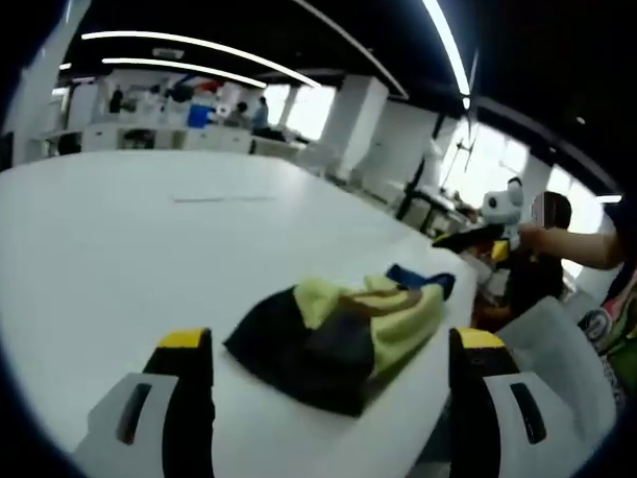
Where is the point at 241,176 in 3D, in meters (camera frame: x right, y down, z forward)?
(-0.262, -0.208, 0.696)

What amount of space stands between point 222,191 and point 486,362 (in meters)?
0.595

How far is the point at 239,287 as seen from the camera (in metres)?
0.267

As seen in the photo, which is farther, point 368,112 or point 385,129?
point 385,129

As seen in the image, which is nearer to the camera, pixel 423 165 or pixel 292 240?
pixel 292 240

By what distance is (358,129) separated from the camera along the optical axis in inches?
154.61

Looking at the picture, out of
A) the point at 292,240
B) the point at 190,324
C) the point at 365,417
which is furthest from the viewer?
the point at 292,240

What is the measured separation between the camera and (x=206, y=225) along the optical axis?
1.204 ft

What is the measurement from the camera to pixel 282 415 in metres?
0.141

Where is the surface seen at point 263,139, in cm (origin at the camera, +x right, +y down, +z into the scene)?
(-68.3, -120.8, 245.1)

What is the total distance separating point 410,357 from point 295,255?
0.246 meters

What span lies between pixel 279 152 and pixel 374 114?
103.62 inches

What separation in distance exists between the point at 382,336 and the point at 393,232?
1.800ft

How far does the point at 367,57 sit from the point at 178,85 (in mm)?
4435

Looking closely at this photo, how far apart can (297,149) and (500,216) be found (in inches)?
106.60

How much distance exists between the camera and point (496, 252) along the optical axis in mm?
253

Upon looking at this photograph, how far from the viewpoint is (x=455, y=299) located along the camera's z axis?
0.408m

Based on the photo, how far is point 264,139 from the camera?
96.70 inches

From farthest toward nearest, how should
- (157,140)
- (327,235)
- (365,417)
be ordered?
(157,140) → (327,235) → (365,417)

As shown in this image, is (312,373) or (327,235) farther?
(327,235)

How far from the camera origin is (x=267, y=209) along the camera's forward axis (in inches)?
20.59

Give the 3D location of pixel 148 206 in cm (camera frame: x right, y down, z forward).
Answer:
(-34.5, -6.5, 34.7)

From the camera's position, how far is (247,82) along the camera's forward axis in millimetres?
5152
